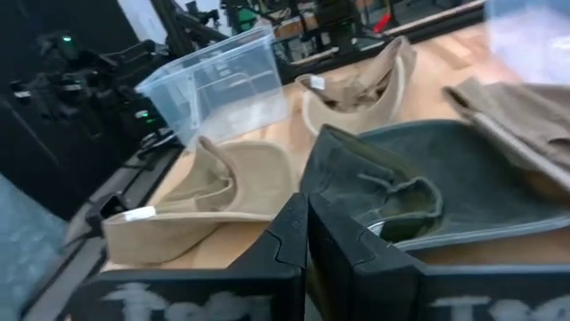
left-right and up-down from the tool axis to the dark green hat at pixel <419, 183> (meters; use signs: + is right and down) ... 0.118, 0.061
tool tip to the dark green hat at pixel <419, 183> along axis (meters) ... 0.154
